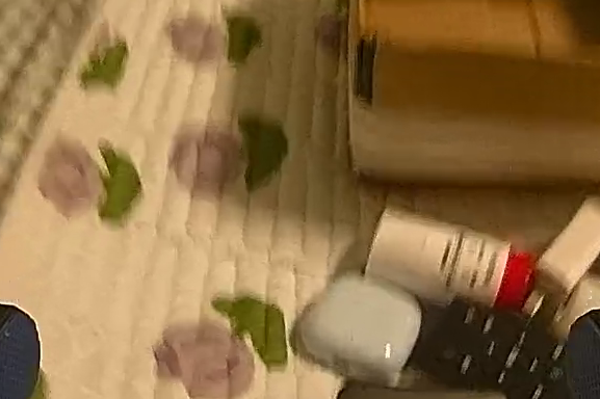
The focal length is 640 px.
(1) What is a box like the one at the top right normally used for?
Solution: A box is normally used for storing or carrying things.
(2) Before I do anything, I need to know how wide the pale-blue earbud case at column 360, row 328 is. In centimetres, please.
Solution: approximately 5.1 centimeters
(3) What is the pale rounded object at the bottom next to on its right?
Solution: It is next to a dark object with small white markings.
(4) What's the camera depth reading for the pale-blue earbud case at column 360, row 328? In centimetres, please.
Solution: approximately 26.8 centimeters
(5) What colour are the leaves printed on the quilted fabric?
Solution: The leaves are green.
